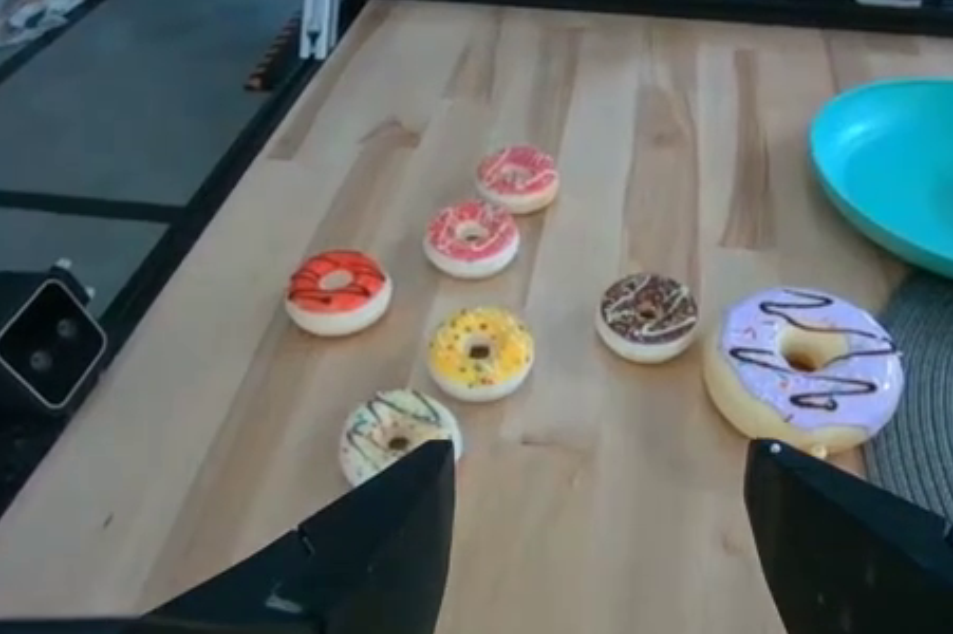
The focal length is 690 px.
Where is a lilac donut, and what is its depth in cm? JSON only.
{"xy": [804, 377], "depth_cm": 28.3}
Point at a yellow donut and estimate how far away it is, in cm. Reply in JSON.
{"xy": [480, 351], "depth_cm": 31.3}
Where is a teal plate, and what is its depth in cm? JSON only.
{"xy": [907, 134], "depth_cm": 44.3}
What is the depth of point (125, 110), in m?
2.022
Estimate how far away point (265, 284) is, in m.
0.355
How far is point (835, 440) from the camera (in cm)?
27.5
